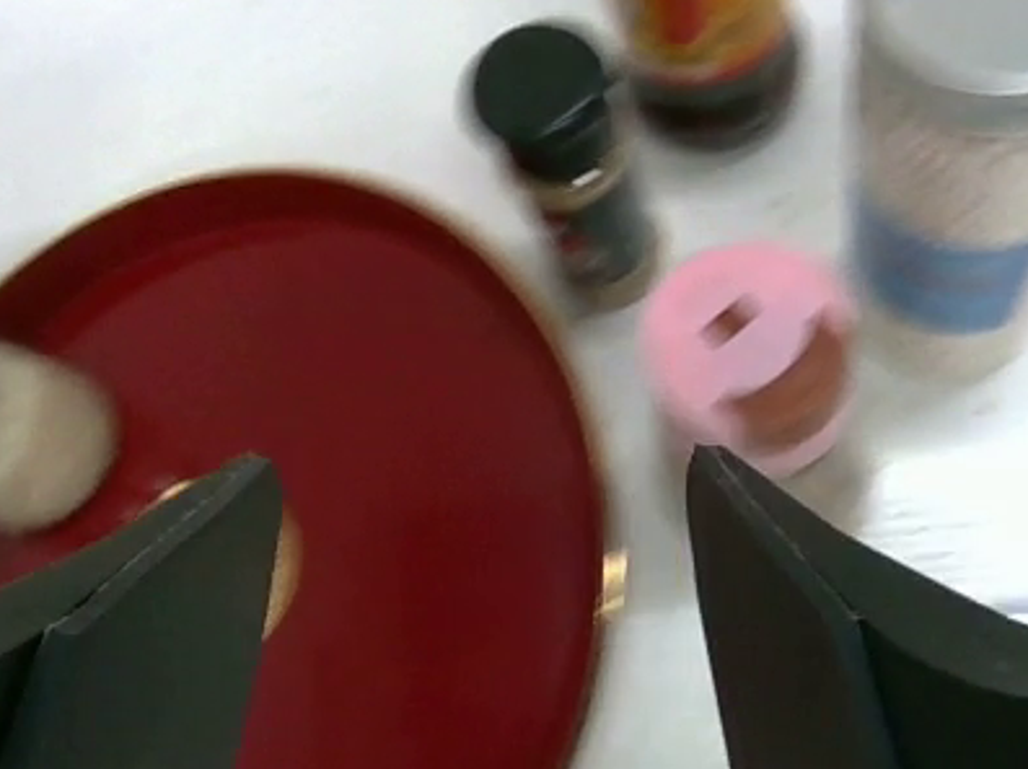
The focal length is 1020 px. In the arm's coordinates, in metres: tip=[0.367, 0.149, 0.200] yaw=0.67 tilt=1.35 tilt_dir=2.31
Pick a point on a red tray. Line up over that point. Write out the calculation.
Red tray: pixel (293, 319)
Spot straight below the gripper: (678, 666)
Error right in the image ~ -0.132 m
Error up in the image ~ 0.133 m
Image right, in the arm's axes = (cos(yaw), sin(yaw)) = (cos(0.67), sin(0.67)) = (0.784, 0.621)
Image up, in the arm's axes = (-sin(yaw), cos(yaw)) = (-0.621, 0.784)
Move = error right * image right + error up * image up = -0.132 * (0.784, 0.621) + 0.133 * (-0.621, 0.784) = (-0.186, 0.022) m
Target = tip + move = (0.367, 0.149) + (-0.186, 0.022) = (0.181, 0.171) m
Distance to move = sqrt((-0.186)**2 + 0.022**2) = 0.187 m
Already lined up (within 0.02 m)? 0.187 >= 0.02, so no
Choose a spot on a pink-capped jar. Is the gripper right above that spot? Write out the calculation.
Pink-capped jar: pixel (749, 327)
Spot straight below the gripper: (678, 666)
Error right in the image ~ 0.038 m
Error up in the image ~ 0.053 m
Image right, in the arm's axes = (cos(yaw), sin(yaw)) = (cos(0.67), sin(0.67)) = (0.784, 0.621)
Image up, in the arm's axes = (-sin(yaw), cos(yaw)) = (-0.621, 0.784)
Move = error right * image right + error up * image up = 0.038 * (0.784, 0.621) + 0.053 * (-0.621, 0.784) = (-0.003, 0.065) m
Target = tip + move = (0.367, 0.149) + (-0.003, 0.065) = (0.364, 0.214) m
Distance to move = sqrt((-0.003)**2 + 0.065**2) = 0.065 m
Lined up (within 0.02 m)? 0.065 >= 0.02, so no
